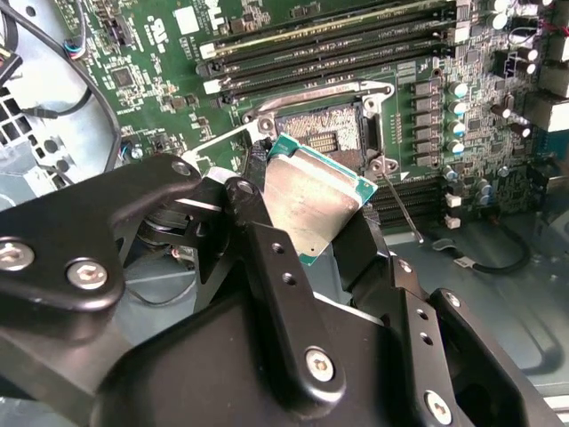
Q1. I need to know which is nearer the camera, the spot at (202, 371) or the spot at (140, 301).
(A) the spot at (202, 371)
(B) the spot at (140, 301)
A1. A

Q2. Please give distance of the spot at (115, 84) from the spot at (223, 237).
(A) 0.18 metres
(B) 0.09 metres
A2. A

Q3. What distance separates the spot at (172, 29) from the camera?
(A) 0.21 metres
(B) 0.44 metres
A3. A

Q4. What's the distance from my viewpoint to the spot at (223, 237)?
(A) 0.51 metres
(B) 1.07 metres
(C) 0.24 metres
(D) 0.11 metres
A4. D

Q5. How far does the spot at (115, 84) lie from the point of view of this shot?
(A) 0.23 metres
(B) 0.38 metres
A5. A

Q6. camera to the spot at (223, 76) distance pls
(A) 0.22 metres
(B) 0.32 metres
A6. A

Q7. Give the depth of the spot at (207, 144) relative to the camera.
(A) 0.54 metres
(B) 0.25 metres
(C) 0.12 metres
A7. B

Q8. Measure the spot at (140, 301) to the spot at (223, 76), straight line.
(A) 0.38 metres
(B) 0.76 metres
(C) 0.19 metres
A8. C

